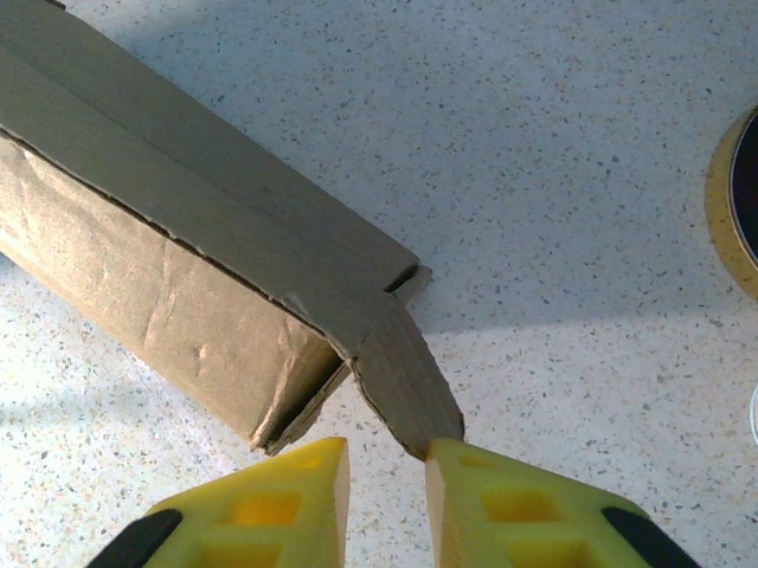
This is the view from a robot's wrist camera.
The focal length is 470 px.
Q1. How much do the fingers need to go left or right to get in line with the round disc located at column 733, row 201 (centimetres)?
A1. Right: 18.6 centimetres

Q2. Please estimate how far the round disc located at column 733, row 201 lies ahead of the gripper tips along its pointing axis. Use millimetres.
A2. Approximately 172 millimetres

